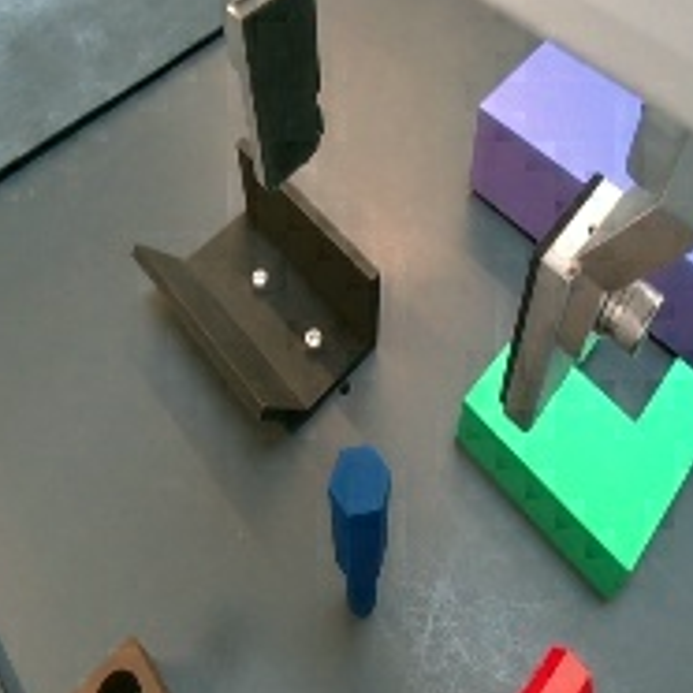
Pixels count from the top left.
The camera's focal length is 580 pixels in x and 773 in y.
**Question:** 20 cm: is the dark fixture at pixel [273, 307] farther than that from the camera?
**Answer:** yes

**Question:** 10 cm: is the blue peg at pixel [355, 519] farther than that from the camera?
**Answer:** yes

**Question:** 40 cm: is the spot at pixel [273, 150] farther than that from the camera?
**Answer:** no

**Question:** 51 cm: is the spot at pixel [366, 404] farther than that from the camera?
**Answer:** no

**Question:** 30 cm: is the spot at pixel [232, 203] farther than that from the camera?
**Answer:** yes

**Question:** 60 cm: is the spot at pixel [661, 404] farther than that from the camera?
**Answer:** no

